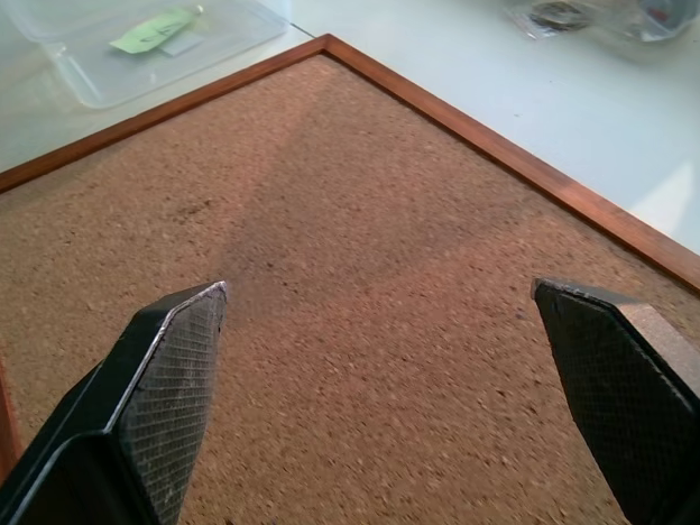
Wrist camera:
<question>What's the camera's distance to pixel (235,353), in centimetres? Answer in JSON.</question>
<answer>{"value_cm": 19.1}</answer>
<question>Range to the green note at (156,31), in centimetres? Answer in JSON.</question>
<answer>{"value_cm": 41.1}</answer>
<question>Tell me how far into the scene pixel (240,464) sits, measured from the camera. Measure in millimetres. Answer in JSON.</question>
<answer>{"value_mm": 163}</answer>
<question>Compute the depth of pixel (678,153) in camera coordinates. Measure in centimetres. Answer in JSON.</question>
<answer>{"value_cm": 23.8}</answer>
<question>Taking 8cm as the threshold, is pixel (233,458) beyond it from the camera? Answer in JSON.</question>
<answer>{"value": true}</answer>
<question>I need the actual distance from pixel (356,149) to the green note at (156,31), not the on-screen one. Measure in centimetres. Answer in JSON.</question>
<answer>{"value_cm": 27.8}</answer>
